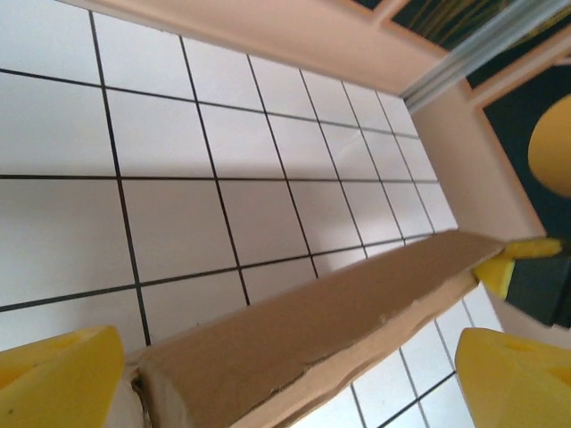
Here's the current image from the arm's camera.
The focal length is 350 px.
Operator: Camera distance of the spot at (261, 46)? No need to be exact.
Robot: The spot at (261, 46) sits about 53 centimeters away.
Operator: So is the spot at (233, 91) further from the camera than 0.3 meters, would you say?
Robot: yes
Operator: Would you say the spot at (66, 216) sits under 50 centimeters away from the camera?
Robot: yes
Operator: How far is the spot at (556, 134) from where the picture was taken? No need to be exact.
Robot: About 61 centimeters.
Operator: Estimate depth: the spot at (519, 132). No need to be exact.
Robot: The spot at (519, 132) sits about 65 centimeters away.
